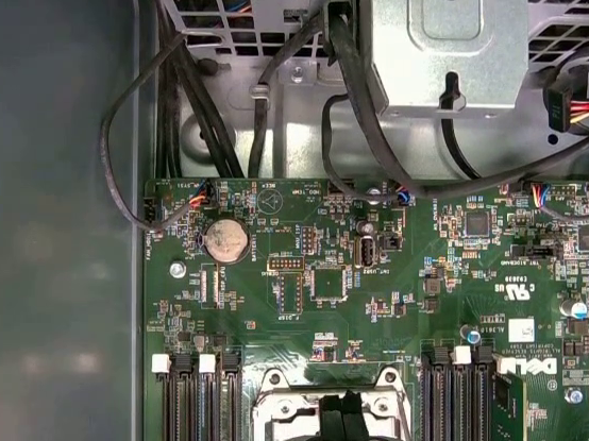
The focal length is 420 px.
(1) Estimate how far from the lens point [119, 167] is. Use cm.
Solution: Approx. 18.3 cm.
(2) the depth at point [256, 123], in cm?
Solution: Approx. 22.2 cm.
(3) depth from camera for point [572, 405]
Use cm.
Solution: Approx. 20.1 cm.
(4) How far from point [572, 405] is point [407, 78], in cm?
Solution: Approx. 18.7 cm.
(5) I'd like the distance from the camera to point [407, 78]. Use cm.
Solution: Approx. 12.5 cm.
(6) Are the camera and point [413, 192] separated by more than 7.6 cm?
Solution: Yes.
